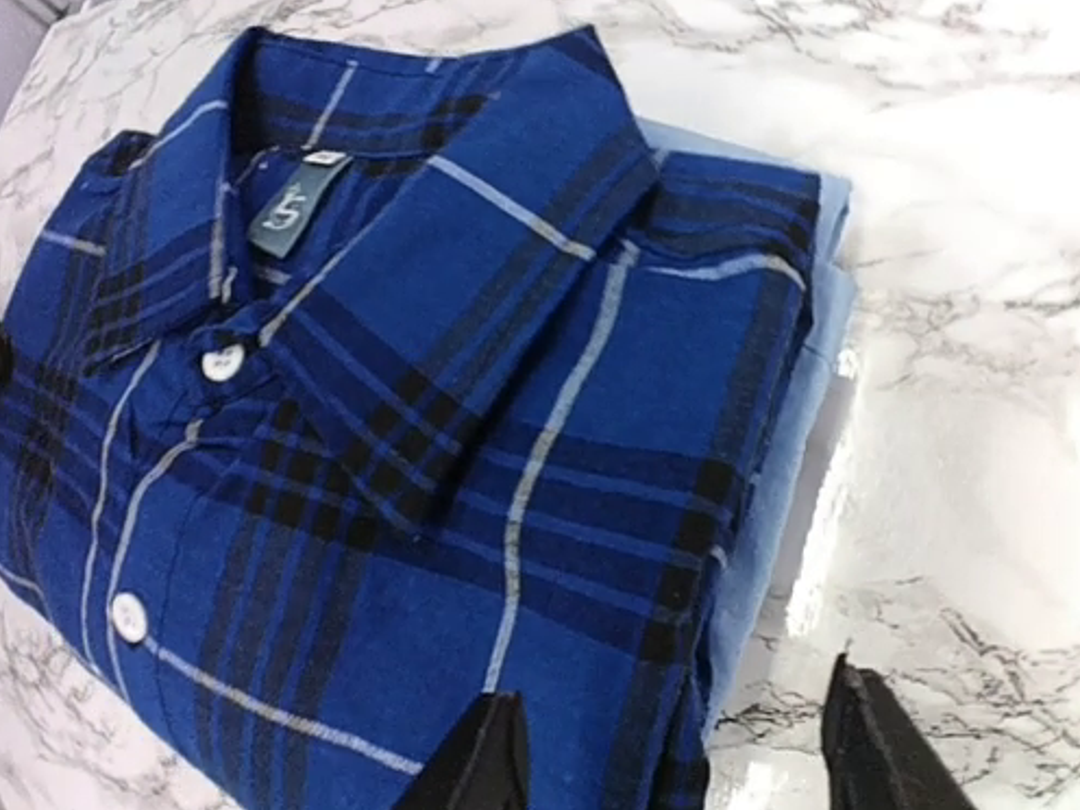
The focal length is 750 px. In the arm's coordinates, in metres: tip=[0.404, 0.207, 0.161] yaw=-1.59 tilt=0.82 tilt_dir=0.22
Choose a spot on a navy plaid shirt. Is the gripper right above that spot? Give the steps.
Navy plaid shirt: pixel (384, 473)
Spot straight below the gripper: (768, 648)
Offset right in the image ≈ -0.065 m
Offset up in the image ≈ 0.043 m
Image right, in the arm's axes = (cos(yaw), sin(yaw)) = (cos(-1.59), sin(-1.59)) = (-0.019, -1.000)
Image up, in the arm's axes = (-sin(yaw), cos(yaw)) = (1.000, -0.019)
Move = offset right * image right + offset up * image up = -0.065 * (-0.019, -1.000) + 0.043 * (1.000, -0.019) = (0.044, 0.064) m
Target = tip + move = (0.404, 0.207) + (0.044, 0.064) = (0.448, 0.271) m
Length of the move = sqrt(0.044^2 + 0.064^2) = 0.078 m
Lined up (within 0.02 m)? 0.078 >= 0.02, so no
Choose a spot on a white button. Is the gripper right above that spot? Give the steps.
White button: pixel (127, 608)
Spot straight below the gripper: (768, 648)
Offset right in the image ≈ -0.147 m
Offset up in the image ≈ 0.006 m
Image right, in the arm's axes = (cos(yaw), sin(yaw)) = (cos(-1.59), sin(-1.59)) = (-0.019, -1.000)
Image up, in the arm's axes = (-sin(yaw), cos(yaw)) = (1.000, -0.019)
Move = offset right * image right + offset up * image up = -0.147 * (-0.019, -1.000) + 0.006 * (1.000, -0.019) = (0.009, 0.147) m
Target = tip + move = (0.404, 0.207) + (0.009, 0.147) = (0.413, 0.354) m
Length of the move = sqrt(0.009^2 + 0.147^2) = 0.147 m
Lined up (within 0.02 m)? 0.147 >= 0.02, so no
